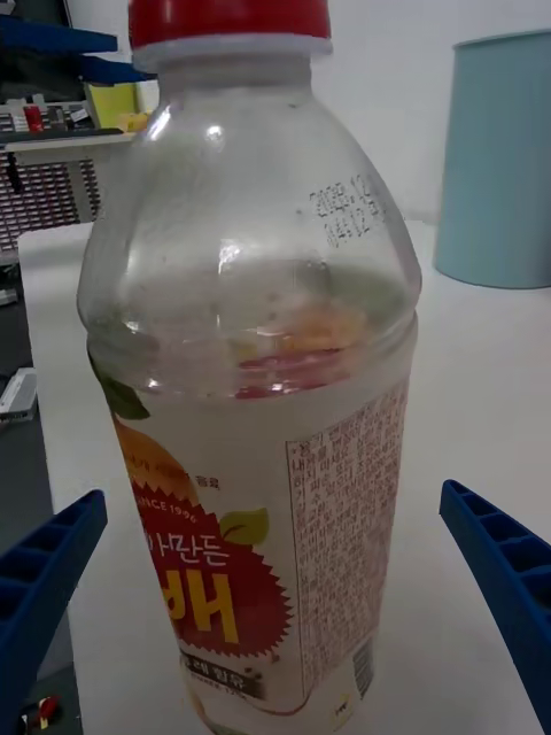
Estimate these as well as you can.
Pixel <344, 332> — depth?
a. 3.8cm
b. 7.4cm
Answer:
b
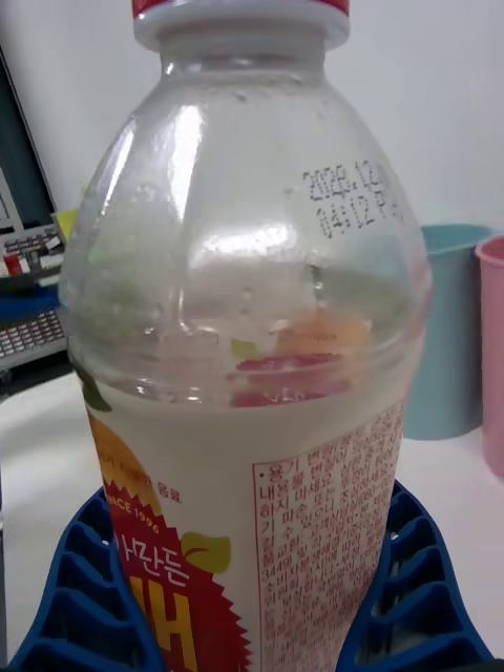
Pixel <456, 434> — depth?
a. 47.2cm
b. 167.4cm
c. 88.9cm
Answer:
a
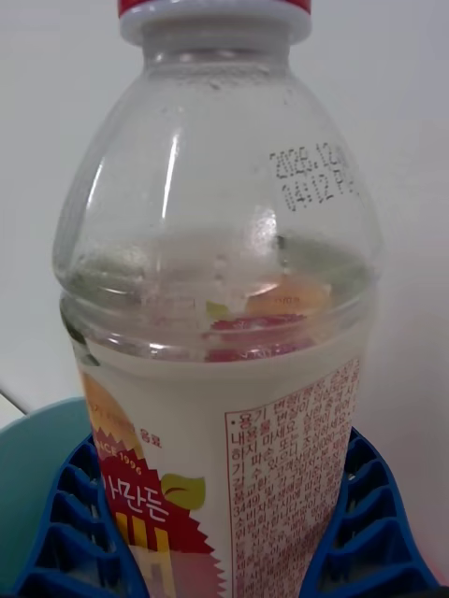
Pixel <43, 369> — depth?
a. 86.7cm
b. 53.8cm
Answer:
b
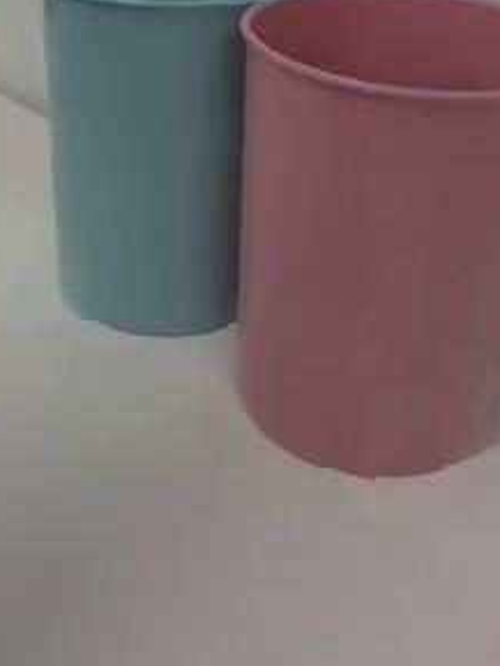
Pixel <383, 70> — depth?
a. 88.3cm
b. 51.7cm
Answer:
b
